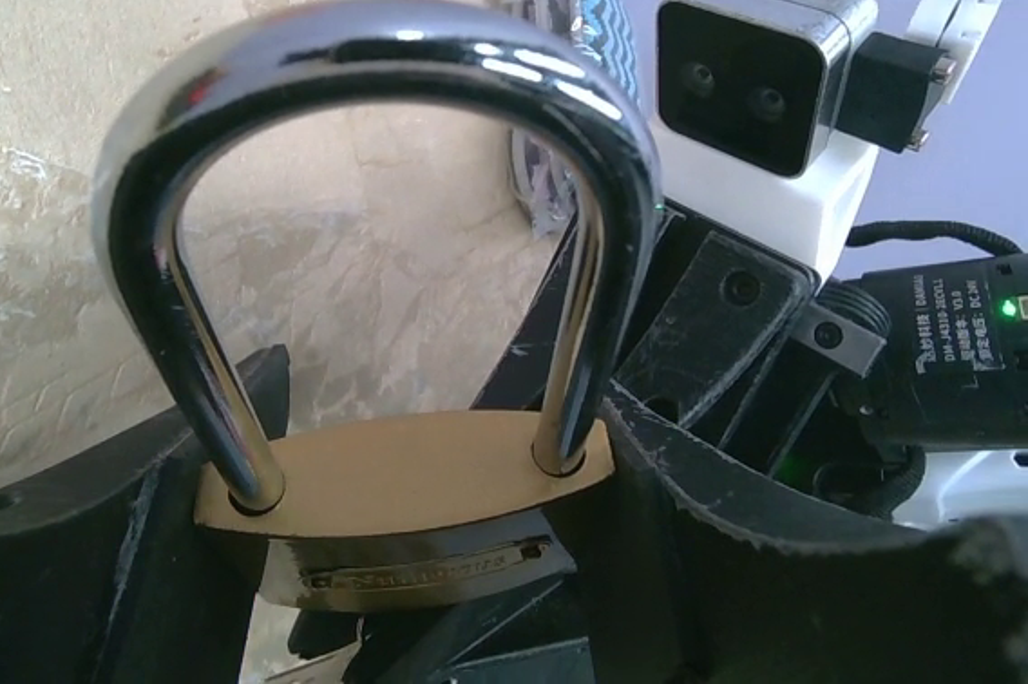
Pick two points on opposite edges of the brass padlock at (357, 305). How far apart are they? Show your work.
True span ≈ 4.9 cm
Edges: (137, 329), (643, 275)
Span in pixels = √((643 − 137)² + (329 − 275)²) = 509 px
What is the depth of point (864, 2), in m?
0.146
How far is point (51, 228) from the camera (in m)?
0.188
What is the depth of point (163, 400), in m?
0.210
